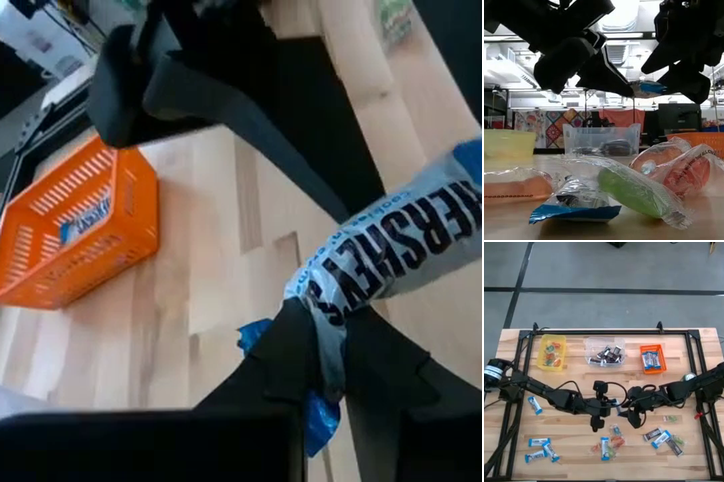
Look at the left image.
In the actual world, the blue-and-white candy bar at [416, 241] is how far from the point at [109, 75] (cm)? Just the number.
11.0
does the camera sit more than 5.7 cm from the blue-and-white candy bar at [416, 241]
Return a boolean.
true
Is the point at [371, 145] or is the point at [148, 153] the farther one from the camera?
point at [148, 153]
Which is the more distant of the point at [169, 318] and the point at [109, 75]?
point at [169, 318]
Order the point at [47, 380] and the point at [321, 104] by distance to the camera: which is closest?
point at [321, 104]
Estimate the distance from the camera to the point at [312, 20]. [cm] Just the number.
36.6
